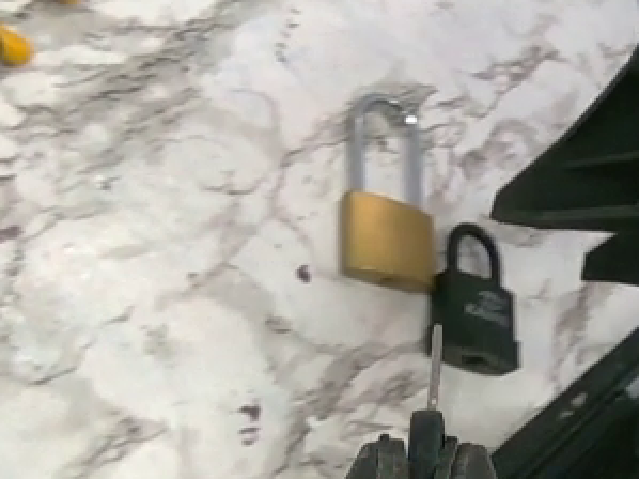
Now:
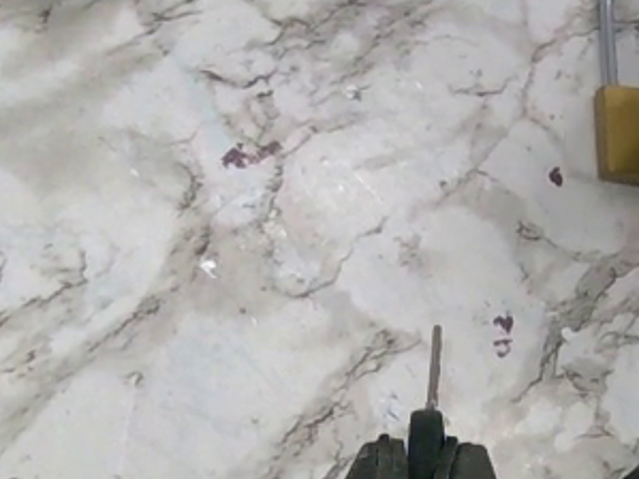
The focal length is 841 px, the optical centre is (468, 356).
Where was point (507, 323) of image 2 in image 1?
[254, 412]
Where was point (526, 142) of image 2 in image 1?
[275, 240]
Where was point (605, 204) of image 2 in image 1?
[350, 300]
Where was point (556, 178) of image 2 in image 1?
[304, 275]
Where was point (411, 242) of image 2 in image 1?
[158, 331]
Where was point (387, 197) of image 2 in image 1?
[134, 286]
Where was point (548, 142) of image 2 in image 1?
[296, 241]
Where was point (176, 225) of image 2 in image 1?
out of view
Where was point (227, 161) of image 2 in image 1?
out of view
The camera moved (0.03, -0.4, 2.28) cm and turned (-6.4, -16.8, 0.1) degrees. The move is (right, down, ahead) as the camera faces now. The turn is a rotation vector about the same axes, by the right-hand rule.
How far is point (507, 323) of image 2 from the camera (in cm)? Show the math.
Match in image 1: (254, 412)
Lens distortion: small
With the camera's turn undone = (254, 412) rotated by (6.4, 16.8, -0.1) degrees = (505, 317)
Disparity in y = 317 - 323 = -6 px, too small to triangulate
Depth ~ 38.3 cm
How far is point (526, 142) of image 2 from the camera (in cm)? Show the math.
Match in image 1: (275, 240)
Lens distortion: small
With the camera's turn undone = (275, 240) rotated by (6.4, 16.8, -0.1) degrees = (524, 146)
Disparity in y = 146 - 142 = 4 px, too small to triangulate
Depth ~ 39.9 cm
